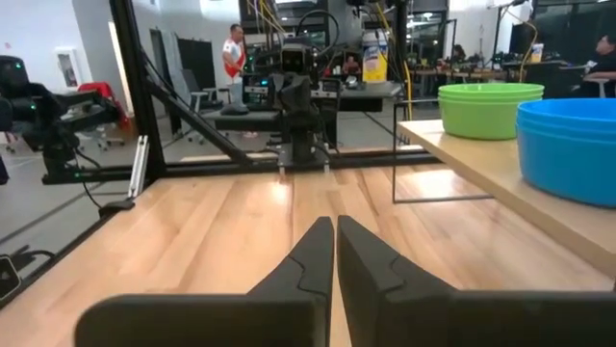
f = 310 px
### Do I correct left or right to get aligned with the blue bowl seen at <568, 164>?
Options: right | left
right

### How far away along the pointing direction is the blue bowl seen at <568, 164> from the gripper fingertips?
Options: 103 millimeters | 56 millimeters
103 millimeters

